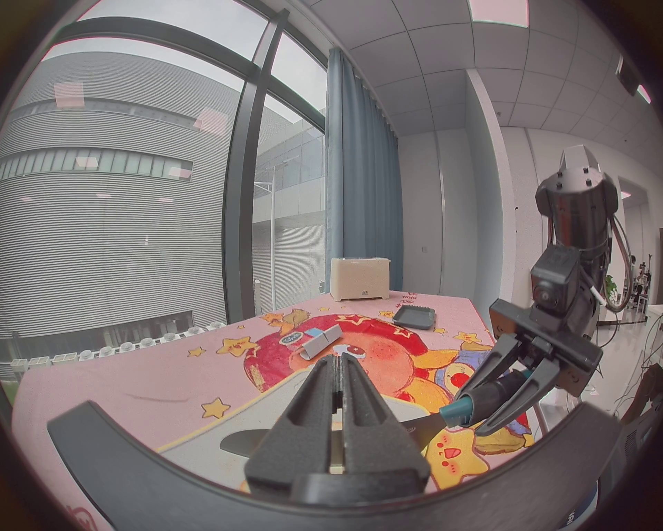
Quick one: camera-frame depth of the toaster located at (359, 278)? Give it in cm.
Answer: The toaster located at (359, 278) sits about 69.1 cm away.
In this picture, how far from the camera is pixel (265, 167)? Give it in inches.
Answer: Approximately 36.3 in.
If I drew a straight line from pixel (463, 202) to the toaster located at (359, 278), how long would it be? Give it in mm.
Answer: About 2714 mm, straight-line.
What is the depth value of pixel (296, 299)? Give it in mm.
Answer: About 1197 mm.
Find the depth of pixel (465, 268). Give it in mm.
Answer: About 2417 mm from the camera.
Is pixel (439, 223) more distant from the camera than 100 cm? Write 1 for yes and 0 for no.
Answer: 1
